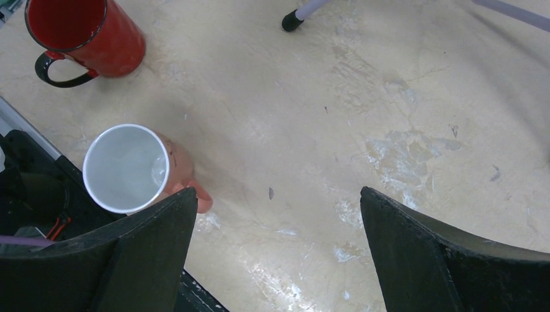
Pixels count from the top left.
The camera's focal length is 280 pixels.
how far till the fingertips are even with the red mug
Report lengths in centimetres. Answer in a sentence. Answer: In the pointing direction, the distance still to close between the jaws and the red mug is 26.2 centimetres.
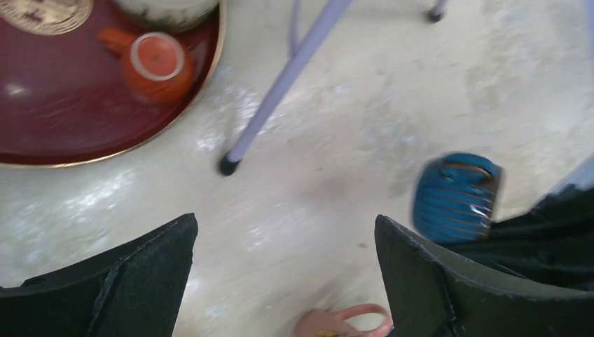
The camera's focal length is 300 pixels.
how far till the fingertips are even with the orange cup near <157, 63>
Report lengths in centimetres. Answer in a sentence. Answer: In the pointing direction, the distance still to close between the jaws and the orange cup near <157, 63> is 15.1 centimetres.
